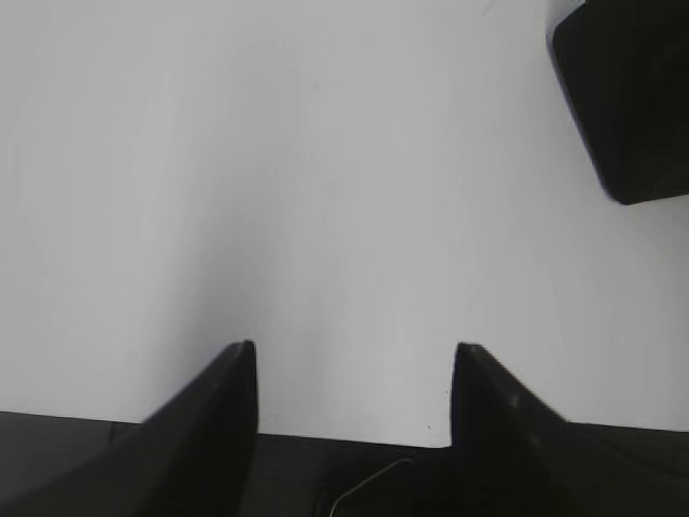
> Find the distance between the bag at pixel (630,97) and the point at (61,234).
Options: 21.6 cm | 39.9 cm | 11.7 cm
39.9 cm
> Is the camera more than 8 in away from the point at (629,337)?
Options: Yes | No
Yes
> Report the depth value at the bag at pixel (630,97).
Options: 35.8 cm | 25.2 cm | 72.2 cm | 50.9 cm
35.8 cm
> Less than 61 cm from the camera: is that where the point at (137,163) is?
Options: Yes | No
Yes
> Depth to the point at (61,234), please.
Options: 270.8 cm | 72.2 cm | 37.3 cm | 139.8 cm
37.3 cm
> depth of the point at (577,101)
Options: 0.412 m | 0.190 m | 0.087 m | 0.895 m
0.412 m
